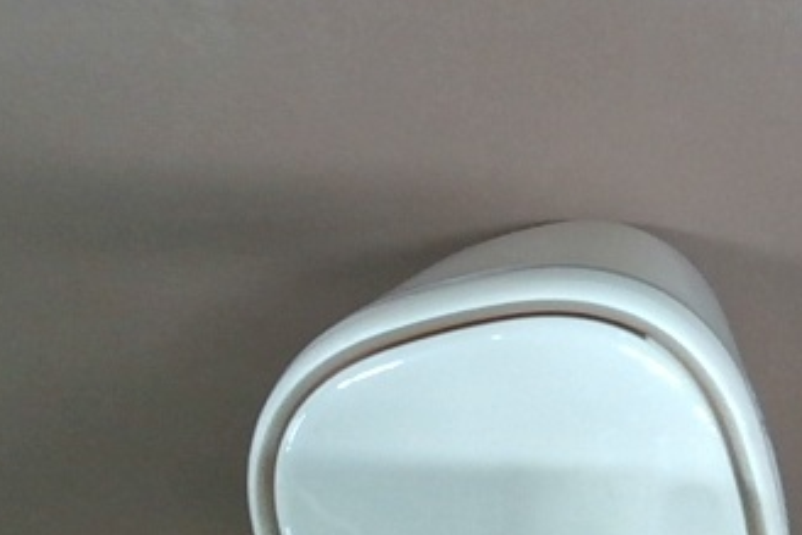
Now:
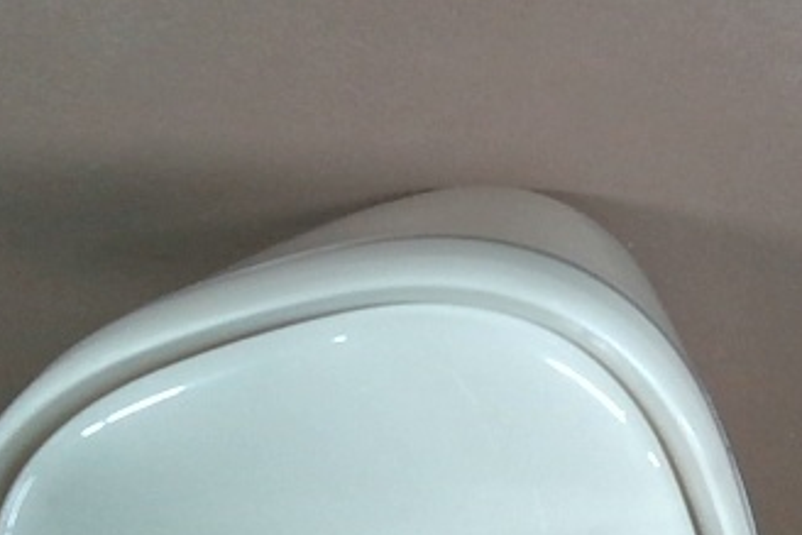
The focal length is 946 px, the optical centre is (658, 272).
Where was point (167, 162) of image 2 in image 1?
[352, 192]
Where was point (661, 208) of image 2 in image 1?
[729, 239]
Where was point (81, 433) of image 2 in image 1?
[335, 389]
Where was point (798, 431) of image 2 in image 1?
out of view
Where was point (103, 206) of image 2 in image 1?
[304, 224]
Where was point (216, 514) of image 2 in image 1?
[418, 440]
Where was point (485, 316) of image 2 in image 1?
[599, 317]
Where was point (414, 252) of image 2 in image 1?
[553, 273]
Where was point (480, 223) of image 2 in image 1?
[589, 249]
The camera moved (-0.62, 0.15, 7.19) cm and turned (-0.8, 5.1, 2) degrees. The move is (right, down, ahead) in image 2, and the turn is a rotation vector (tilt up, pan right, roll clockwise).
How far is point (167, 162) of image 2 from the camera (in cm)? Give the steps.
In image 1: (352, 192)
Lens distortion: small
Without the rotation = (352, 192) rotated by (0.8, -5.1, -2) degrees = (253, 188)
Parallax in x = 253 - 167 = 86 px
Pixels from centre = 253 - 658 = -405 px
Depth = (focal length * move right - pixels from centre * move ahead) / parallax = (946 * (-0.62) - (-405) * 7.19) / 86 = (-586.52 - (-2911.95)) / 86 = 2325.43 / 86 = 27.0 cm
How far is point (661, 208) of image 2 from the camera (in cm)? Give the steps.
In image 1: (729, 239)
Lens distortion: small
Without the rotation = (729, 239) rotated by (0.8, -5.1, -2) degrees = (643, 225)
Parallax in x = 643 - 661 = -18 px
Pixels from centre = 643 - 658 = -15 px
Depth = (focal length * move right - pixels from centre * move ahead) / parallax = (946 * (-0.62) - (-15) * 7.19) / (-18) = (-586.52 - (-107.85)) / (-18) = -478.67 / (-18) = 26.6 cm
